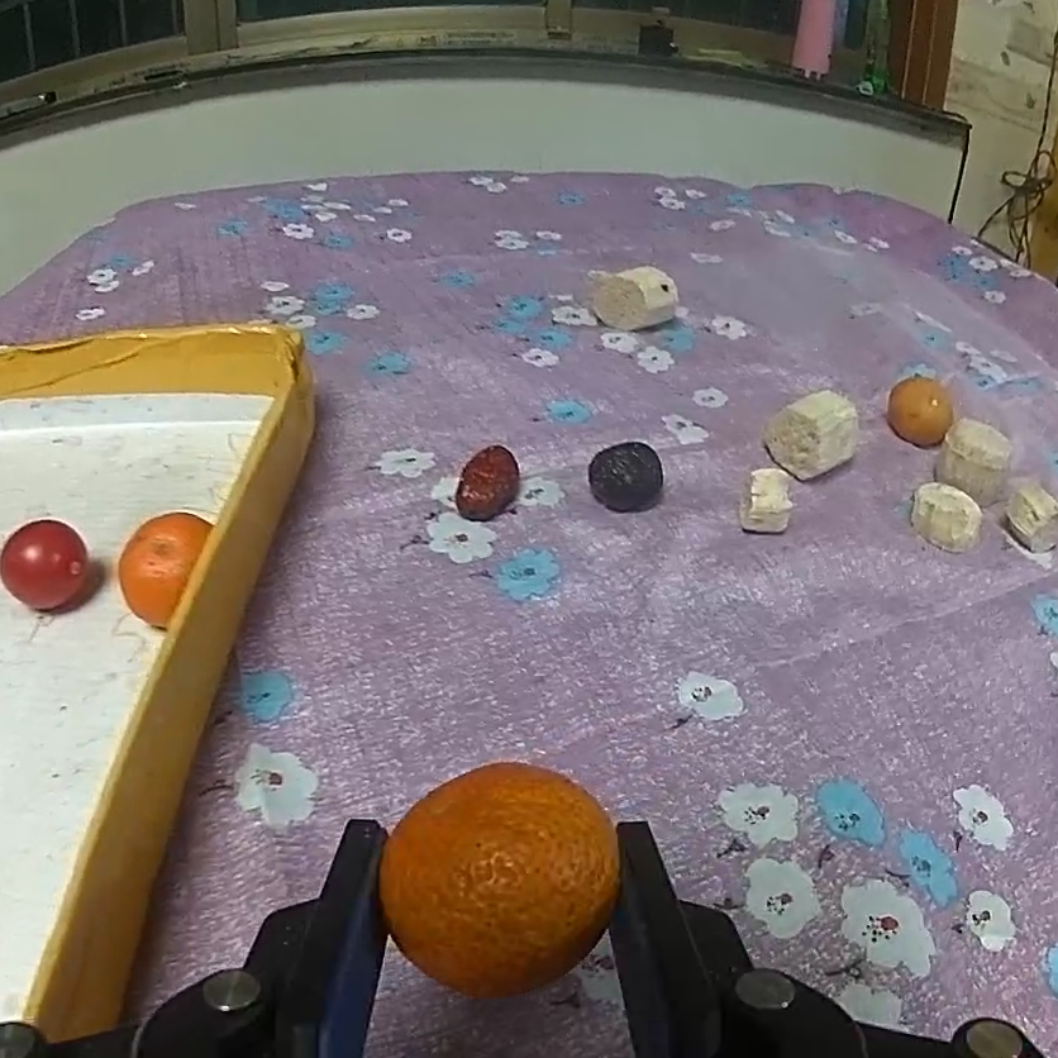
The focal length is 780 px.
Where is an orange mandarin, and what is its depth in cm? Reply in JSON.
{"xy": [499, 876], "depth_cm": 9.6}
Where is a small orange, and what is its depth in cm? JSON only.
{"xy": [163, 567], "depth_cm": 20.3}
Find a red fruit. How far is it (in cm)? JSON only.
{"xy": [43, 565], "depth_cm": 21.0}
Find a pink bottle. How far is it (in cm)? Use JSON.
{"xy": [814, 15], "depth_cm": 90.2}
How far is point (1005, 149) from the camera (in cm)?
101.7
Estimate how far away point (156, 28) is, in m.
1.021
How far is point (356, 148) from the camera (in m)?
1.096
